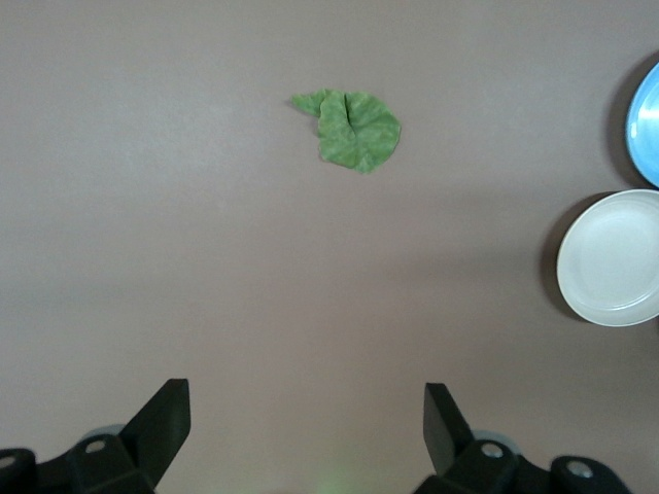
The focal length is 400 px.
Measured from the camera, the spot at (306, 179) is 56 cm away.
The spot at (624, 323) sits 58 cm from the camera.
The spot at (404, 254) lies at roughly 58 cm from the camera.
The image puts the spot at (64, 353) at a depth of 61 cm.
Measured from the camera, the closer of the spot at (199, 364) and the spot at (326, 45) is the spot at (326, 45).
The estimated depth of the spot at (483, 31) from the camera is 51 cm.
